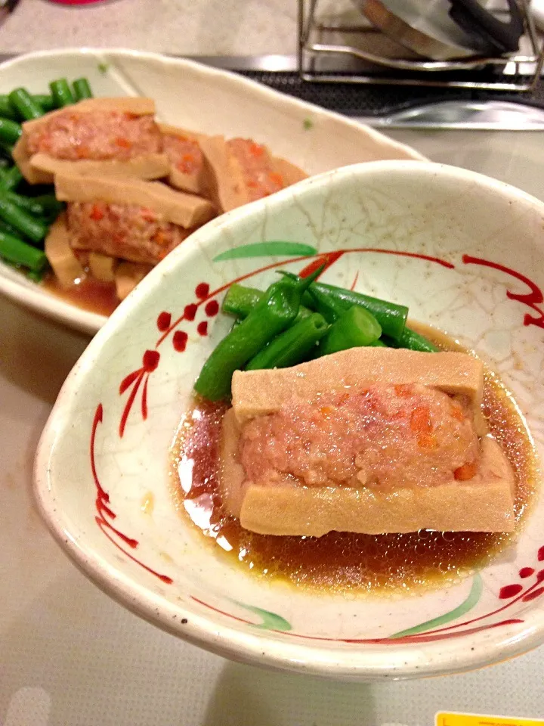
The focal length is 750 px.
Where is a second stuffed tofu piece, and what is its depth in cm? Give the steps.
Location: (128, 216)
Endpoints: (57, 197), (206, 221)
Size in the image = √((206 - 57)² + (221 - 197)²) = 151 px
Actual size ≈ 4.7 cm
Depth = focal length · actual size / size in the image = 750 · 4.7 / 151 = 23.3 cm
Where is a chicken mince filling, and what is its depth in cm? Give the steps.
Location: (364, 439)
Endpoints: (239, 448), (475, 434)
Size in the image = √((475 - 239)² + (448 - 434)²) = 236 px
Actual size ≈ 5.2 cm
Depth = focal length · actual size / size in the image = 750 · 5.2 / 236 = 16.5 cm
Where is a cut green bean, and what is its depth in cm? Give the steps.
Location: (251, 336)
Endpoints: (200, 395), (321, 268)
Size in the image = √((321 - 200)² + (395 - 268)²) = 175 px
Actual size ≈ 4.4 cm
Depth = focal length · actual size / size in the image = 750 · 4.4 / 175 = 18.9 cm
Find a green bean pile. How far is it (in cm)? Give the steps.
Location: (299, 329)
Endpoints: (215, 347), (406, 311)
Size in the image = √((406 - 215)² + (347 - 311)²) = 194 px
Actual size ≈ 4.9 cm
Depth = focal length · actual size / size in the image = 750 · 4.9 / 194 = 18.9 cm
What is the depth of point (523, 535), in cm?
17.3
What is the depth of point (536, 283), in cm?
18.8
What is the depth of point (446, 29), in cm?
27.7
